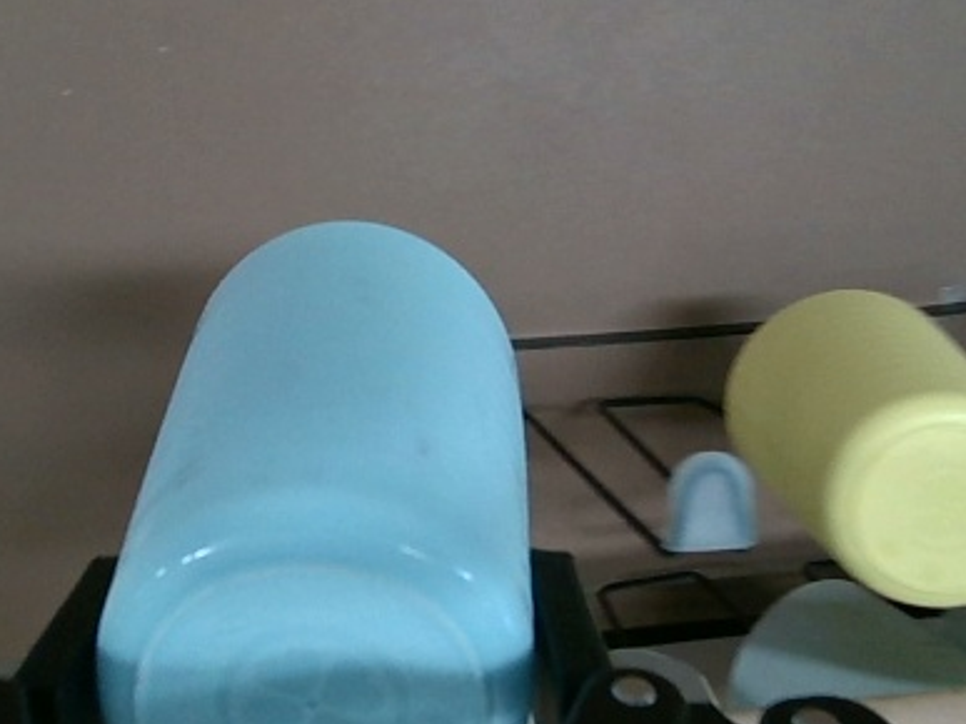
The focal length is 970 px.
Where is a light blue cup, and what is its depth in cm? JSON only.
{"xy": [318, 625], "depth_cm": 11.8}
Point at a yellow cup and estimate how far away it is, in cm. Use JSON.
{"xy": [899, 455], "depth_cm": 23.5}
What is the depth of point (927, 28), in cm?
38.9
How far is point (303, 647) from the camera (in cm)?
11.8
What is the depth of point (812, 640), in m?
0.302
